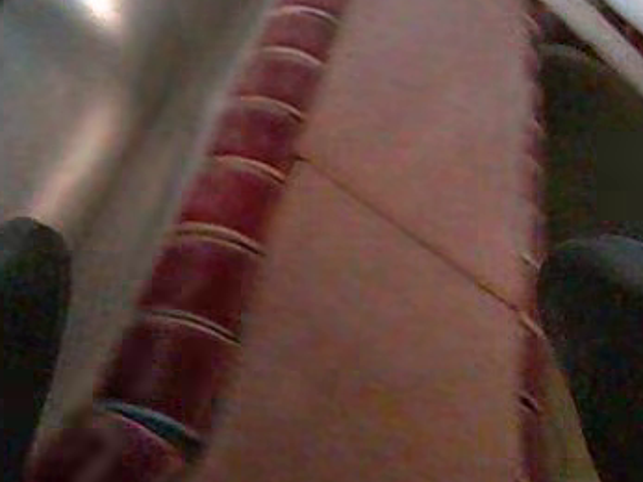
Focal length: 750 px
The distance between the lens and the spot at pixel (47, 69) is 32 centimeters.
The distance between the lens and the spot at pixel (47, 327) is 9 centimeters.
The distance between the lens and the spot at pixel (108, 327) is 14 centimeters.
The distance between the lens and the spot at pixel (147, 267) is 15 centimeters.
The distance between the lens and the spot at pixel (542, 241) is 21 centimeters.
